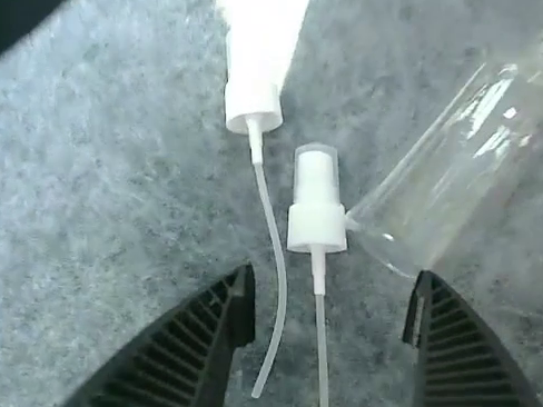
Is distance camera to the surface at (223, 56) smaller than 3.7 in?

No

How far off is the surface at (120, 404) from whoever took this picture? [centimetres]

Approximately 8.7 cm.

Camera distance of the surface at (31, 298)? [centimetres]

That's 20.4 cm.

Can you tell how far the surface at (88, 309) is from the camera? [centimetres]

Close to 20.2 cm.

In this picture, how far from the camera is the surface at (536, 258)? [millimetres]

The surface at (536, 258) sits about 195 mm away.

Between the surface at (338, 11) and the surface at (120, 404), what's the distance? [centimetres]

roughly 18.7 cm

